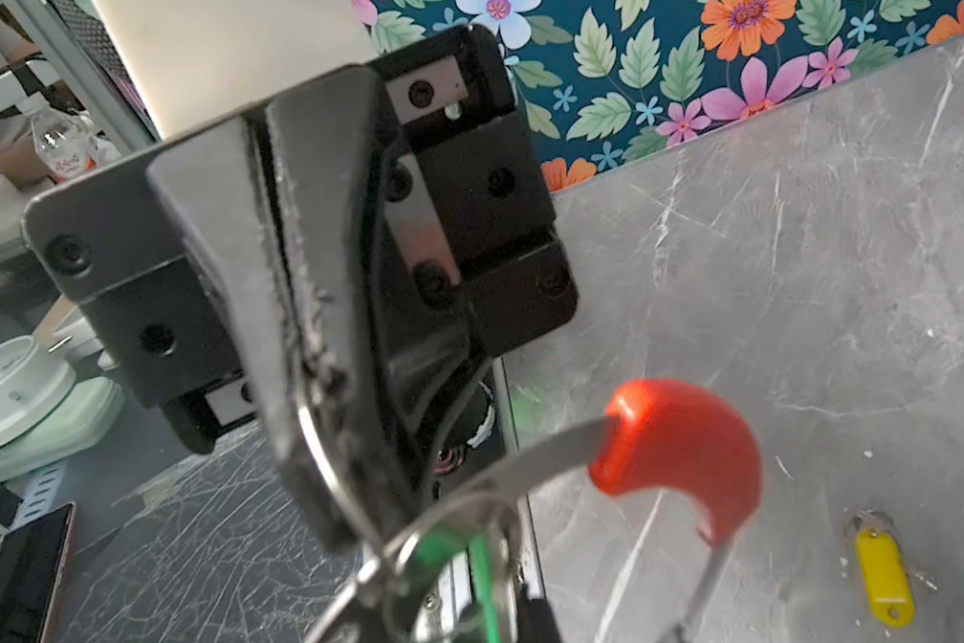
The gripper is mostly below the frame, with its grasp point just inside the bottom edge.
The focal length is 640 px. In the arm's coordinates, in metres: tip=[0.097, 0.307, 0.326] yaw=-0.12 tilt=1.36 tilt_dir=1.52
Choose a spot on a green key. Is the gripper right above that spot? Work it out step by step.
Green key: at (488, 608)
Spot straight below the gripper: (494, 632)
Offset right in the image ~ 0.003 m
Offset up in the image ~ -0.003 m
Image right, in the arm's axes = (cos(yaw), sin(yaw)) = (cos(-0.12), sin(-0.12)) = (0.993, -0.120)
Image up, in the arm's axes = (-sin(yaw), cos(yaw)) = (0.120, 0.993)
Move = offset right * image right + offset up * image up = 0.003 * (0.993, -0.120) + (-0.003) * (0.120, 0.993) = (0.003, -0.003) m
Goal = tip + move = (0.097, 0.307) + (0.003, -0.003) = (0.100, 0.304) m
Length of the move = sqrt(0.003**2 + (-0.003)**2) = 0.004 m
Lined up (within 0.02 m)? 0.004 < 0.02, so yes
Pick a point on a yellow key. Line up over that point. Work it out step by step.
Yellow key: at (885, 574)
Spot straight below the gripper: (494, 632)
Offset right in the image ~ 0.125 m
Offset up in the image ~ 0.131 m
Image right, in the arm's axes = (cos(yaw), sin(yaw)) = (cos(-0.12), sin(-0.12)) = (0.993, -0.120)
Image up, in the arm's axes = (-sin(yaw), cos(yaw)) = (0.120, 0.993)
Move = offset right * image right + offset up * image up = 0.125 * (0.993, -0.120) + 0.131 * (0.120, 0.993) = (0.140, 0.115) m
Goal = tip + move = (0.097, 0.307) + (0.140, 0.115) = (0.237, 0.422) m
Length of the move = sqrt(0.140**2 + 0.115**2) = 0.181 m
Lined up already (within 0.02 m)? 0.181 >= 0.02, so no
